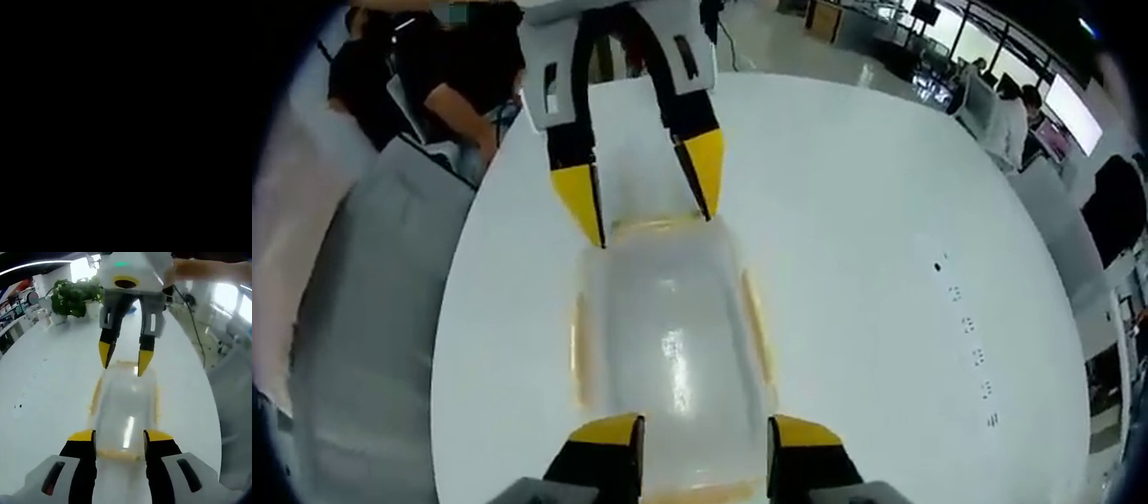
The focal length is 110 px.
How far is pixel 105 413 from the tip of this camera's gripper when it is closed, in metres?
0.121

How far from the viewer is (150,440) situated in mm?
86

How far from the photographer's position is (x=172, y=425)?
218 millimetres

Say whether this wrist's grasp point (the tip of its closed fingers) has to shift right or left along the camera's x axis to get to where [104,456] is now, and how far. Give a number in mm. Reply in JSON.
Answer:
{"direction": "left", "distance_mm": 30}

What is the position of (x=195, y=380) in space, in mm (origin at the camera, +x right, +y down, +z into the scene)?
(213, 9, 297)

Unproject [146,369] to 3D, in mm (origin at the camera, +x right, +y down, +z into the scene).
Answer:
(60, -24, 320)

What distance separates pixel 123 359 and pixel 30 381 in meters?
0.338

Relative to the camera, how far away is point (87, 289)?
403mm

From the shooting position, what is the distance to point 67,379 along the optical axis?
293 millimetres

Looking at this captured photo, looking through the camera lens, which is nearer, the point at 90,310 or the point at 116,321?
the point at 116,321

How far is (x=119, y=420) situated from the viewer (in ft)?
0.748

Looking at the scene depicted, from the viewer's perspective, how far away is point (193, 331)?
2297 millimetres

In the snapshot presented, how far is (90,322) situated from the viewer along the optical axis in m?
0.548

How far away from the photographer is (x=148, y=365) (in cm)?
33.0

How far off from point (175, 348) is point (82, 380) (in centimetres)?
34.8

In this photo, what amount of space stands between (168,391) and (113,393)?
0.141 m

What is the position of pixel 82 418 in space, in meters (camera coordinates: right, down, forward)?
(-0.096, 0.092, 0.226)

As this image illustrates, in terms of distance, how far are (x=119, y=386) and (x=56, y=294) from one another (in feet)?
1.835

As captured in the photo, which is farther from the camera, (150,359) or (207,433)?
(207,433)

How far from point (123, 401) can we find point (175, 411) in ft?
0.415

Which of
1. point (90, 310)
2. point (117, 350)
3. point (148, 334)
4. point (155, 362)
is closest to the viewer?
point (148, 334)

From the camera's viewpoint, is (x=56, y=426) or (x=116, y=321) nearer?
(x=116, y=321)

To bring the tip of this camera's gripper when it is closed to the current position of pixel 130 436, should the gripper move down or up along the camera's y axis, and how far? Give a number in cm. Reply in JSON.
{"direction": "down", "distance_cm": 6.9}

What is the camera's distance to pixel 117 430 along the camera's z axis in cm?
21.3

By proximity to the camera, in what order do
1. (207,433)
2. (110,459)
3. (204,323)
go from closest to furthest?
1. (110,459)
2. (207,433)
3. (204,323)

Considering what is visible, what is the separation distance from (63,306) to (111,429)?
61.2 cm

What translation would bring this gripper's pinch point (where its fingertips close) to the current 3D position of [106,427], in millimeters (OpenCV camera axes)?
(-31, 53, 92)
